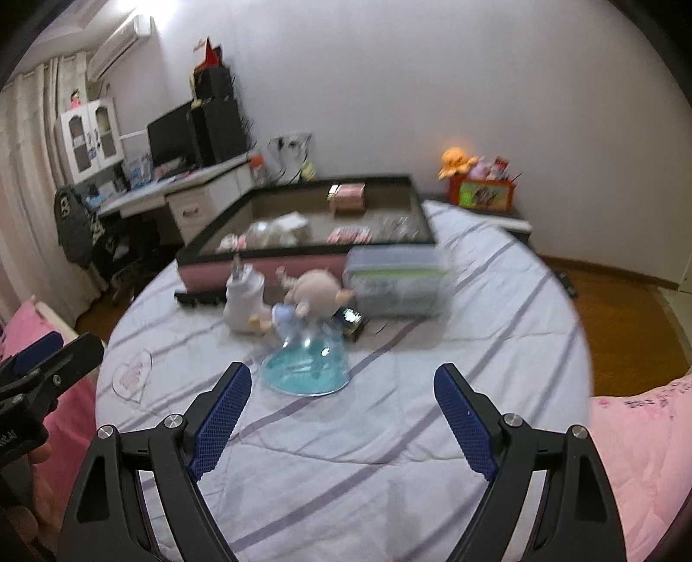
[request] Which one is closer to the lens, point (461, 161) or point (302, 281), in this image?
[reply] point (302, 281)
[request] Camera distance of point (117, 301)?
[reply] 1619 mm
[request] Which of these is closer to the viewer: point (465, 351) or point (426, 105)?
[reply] point (465, 351)
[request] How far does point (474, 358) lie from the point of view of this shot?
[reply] 184 mm
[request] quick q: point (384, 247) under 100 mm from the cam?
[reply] no
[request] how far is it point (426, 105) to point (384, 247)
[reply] 1317 mm
